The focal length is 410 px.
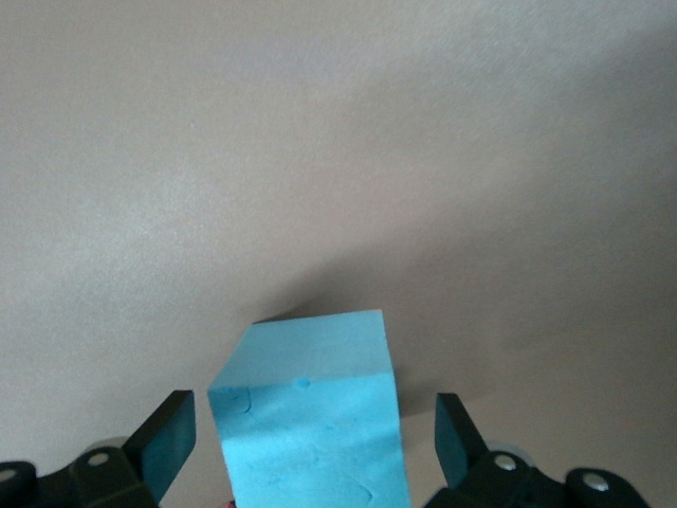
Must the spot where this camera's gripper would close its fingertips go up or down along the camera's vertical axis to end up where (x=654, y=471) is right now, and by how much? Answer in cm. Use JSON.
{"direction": "down", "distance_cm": 4.1}

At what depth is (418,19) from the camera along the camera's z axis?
0.509ft

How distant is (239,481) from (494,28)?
18.7cm

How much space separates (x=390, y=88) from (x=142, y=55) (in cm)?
10.0

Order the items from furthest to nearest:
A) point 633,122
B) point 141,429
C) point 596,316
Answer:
1. point 596,316
2. point 633,122
3. point 141,429

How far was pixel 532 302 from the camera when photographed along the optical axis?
0.180 meters

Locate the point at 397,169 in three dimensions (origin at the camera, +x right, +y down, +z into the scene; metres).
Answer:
(0.023, -0.037, 0.169)

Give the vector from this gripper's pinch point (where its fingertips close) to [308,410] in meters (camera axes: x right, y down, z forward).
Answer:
(0.000, -0.015, -0.037)

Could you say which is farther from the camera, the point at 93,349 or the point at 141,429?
the point at 93,349

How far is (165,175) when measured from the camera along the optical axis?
6.84 inches

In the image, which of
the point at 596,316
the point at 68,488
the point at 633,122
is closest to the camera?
the point at 68,488

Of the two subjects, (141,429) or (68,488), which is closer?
(68,488)

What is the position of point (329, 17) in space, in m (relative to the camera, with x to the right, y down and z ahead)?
(-0.005, -0.092, 0.156)

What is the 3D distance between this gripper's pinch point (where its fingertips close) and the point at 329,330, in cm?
3.4

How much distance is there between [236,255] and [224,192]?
0.092 feet

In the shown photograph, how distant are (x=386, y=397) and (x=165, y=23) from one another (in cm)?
16.2

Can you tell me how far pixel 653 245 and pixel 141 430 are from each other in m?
0.205

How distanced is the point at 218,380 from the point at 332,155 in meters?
0.097

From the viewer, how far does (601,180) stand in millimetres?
166

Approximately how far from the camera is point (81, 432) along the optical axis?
208 mm

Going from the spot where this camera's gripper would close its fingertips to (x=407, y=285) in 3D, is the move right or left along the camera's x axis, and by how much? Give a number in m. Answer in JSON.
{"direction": "right", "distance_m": 0.039}

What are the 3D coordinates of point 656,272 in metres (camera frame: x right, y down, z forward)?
(0.135, 0.006, 0.175)

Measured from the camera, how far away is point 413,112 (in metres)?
0.163

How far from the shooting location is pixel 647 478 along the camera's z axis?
199 millimetres

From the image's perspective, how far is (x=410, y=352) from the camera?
189 mm

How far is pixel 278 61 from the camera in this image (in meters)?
0.161

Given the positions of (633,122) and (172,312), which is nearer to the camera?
(633,122)
